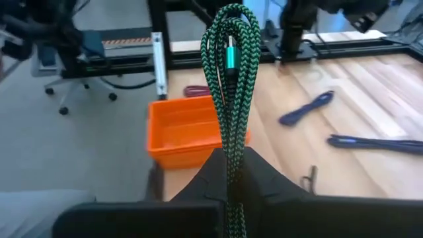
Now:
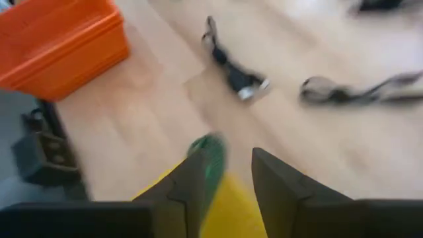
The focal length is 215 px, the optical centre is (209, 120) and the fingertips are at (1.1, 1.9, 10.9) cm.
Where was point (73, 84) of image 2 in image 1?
[183, 165]
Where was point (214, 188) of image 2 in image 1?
out of view
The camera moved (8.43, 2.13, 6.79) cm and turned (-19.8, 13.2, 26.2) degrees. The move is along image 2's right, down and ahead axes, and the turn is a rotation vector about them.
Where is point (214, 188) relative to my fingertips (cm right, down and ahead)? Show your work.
In image 1: out of view, so can't triangulate
Estimated depth ≈ 14.5 cm
Right of the camera = (x − centre x) × depth / focal length = (214 − 209) × 14.5 / 215 = 0.3 cm
Down from the camera = (y − centre y) × depth / focal length = (188 − 120) × 14.5 / 215 = 4.6 cm
Offset = (right, down, depth) − fingertips = (0.3, 4.6, 14.5) − (1.1, 1.9, 10.9) = (-0.8, 2.7, 3.6) cm
Between the fingers? no
